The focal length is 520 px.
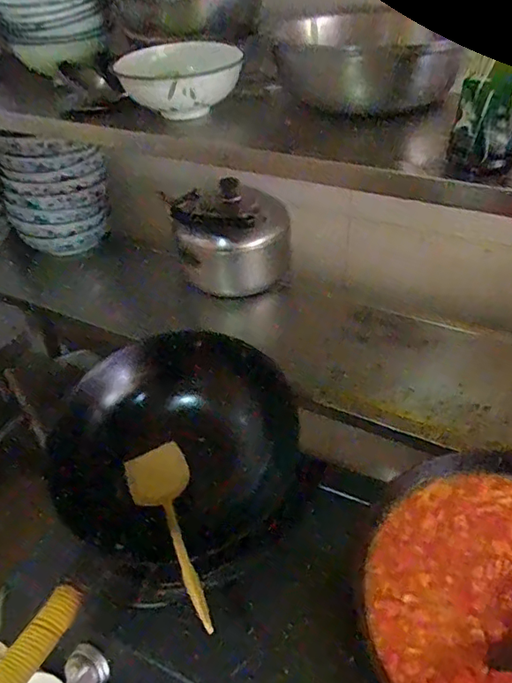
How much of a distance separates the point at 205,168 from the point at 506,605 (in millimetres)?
911

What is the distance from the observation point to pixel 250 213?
111.9cm

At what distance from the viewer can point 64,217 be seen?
125.4cm

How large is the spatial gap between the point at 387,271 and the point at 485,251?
0.661ft

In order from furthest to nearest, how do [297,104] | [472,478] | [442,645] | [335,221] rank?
1. [335,221]
2. [297,104]
3. [472,478]
4. [442,645]

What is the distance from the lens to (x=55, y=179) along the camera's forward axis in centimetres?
119.2

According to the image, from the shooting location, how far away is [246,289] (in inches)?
45.74

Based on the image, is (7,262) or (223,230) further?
(7,262)

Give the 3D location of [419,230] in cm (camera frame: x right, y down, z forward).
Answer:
(34.7, -23.4, 111.0)

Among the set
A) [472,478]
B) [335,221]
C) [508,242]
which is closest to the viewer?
[472,478]

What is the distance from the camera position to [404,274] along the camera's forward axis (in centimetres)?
115.4

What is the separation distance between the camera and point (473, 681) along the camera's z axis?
467mm

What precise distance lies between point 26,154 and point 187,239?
1.273 ft

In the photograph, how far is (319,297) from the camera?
1201 millimetres

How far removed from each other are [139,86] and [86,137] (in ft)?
1.290

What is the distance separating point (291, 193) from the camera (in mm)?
1092

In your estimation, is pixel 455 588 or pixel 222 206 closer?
pixel 455 588

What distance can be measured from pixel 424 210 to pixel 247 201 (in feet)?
1.211

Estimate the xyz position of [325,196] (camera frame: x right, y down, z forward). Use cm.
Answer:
(14.6, -30.7, 110.8)

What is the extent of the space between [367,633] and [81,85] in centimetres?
106.9

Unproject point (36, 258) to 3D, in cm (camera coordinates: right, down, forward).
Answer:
(-53.7, -20.2, 128.5)

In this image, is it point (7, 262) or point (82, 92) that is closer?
point (82, 92)

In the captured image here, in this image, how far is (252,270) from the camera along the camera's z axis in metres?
1.144
